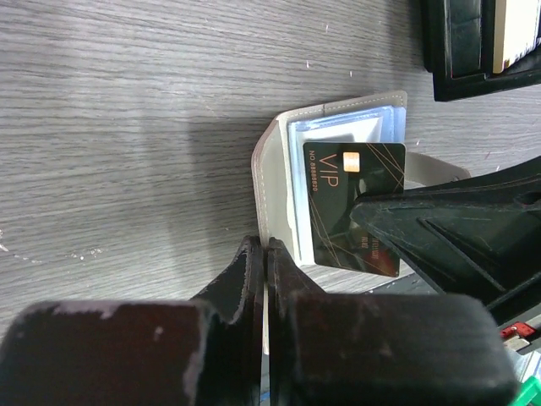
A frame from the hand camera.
please estimate depth for the point at (76, 61)
I need it in cm. Roughly is fine. about 13 centimeters
Say the depth of the point at (514, 30). I need it in cm. Roughly is fine. about 19 centimeters
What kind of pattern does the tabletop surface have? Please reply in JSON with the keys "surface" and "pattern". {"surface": "tabletop", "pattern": "grey wood grain"}
Is the point at (456, 41) more than 50 centimeters from where the picture was taken? no
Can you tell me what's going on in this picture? Black gripper parts are around a pale wallet or card holder with a dark card in it, above a grey wood-grain surface.
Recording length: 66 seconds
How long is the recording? 66 seconds
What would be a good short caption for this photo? Gripper handling a card holder
Depth-wise, the black VIP card at (351, 198) or the point at (59, 234): which comes first? the point at (59, 234)
